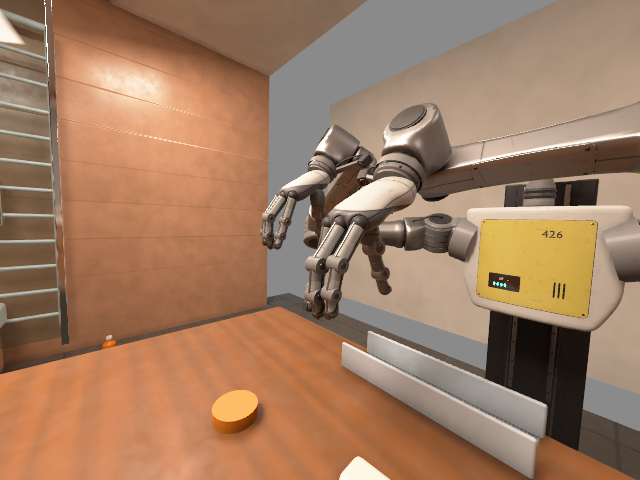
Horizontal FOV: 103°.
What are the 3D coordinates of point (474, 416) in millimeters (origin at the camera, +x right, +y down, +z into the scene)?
(202, 231, 330)

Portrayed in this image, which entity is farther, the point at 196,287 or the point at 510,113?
the point at 196,287

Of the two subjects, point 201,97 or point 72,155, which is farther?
point 201,97

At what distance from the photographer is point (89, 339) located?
209.0 cm

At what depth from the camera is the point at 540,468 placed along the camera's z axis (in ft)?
0.999

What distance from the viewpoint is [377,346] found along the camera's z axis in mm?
541

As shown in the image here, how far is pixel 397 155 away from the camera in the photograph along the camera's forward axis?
1.011 feet

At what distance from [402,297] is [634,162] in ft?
9.433

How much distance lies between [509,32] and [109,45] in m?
3.303

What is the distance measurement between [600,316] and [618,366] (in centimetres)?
201.9

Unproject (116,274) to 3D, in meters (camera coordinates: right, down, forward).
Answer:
(-1.752, 0.297, 2.176)

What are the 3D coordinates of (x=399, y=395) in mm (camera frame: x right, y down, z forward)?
(129, 253, 412)

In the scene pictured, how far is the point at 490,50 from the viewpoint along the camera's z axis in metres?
2.237

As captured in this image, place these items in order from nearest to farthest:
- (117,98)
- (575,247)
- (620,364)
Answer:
1. (575,247)
2. (620,364)
3. (117,98)

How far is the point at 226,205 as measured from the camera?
276.8 cm

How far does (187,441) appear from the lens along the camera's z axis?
0.328m

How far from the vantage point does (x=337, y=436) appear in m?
0.342

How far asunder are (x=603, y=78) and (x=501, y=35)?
2.841 ft

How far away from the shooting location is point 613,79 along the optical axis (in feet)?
5.646

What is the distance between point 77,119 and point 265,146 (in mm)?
1638

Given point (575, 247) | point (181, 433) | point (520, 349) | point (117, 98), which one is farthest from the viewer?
point (117, 98)

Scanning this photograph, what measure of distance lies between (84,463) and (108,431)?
0.046m

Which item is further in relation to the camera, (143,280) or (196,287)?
(196,287)
